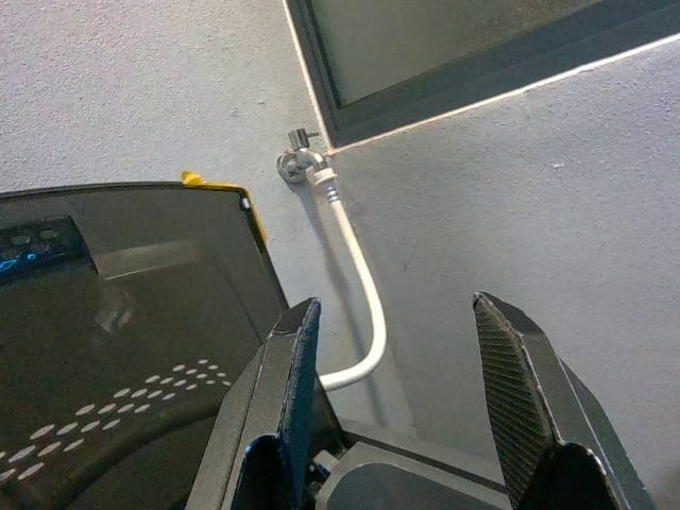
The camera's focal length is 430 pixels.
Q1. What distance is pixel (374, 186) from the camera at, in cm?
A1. 72 centimetres

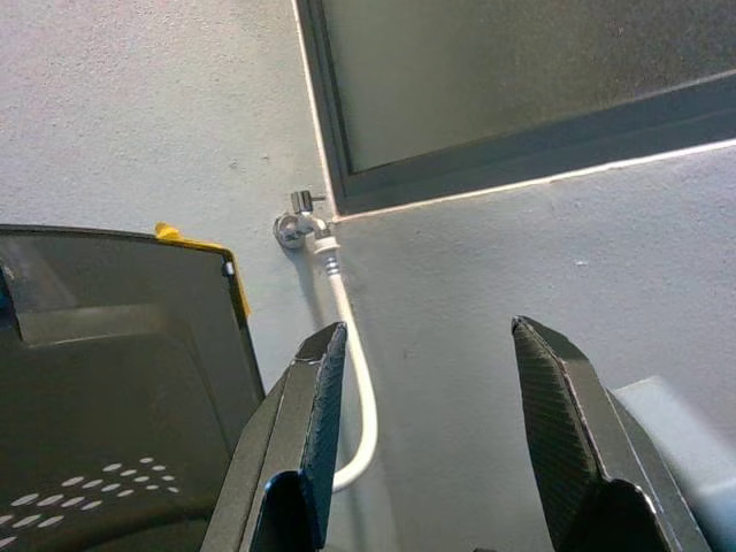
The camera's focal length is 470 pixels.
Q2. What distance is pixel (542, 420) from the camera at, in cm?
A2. 9 centimetres

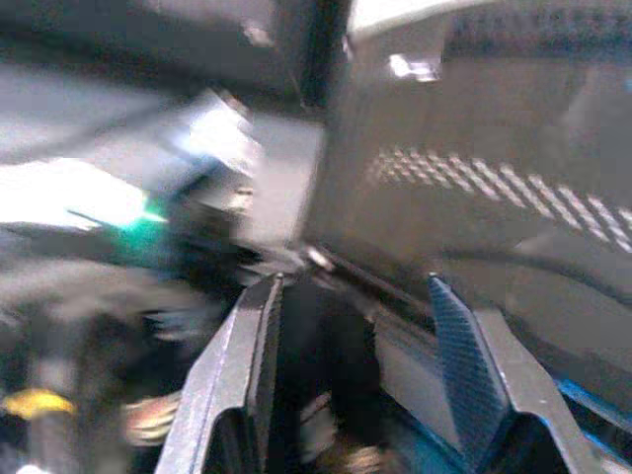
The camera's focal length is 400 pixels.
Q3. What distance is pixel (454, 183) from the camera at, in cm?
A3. 39 centimetres

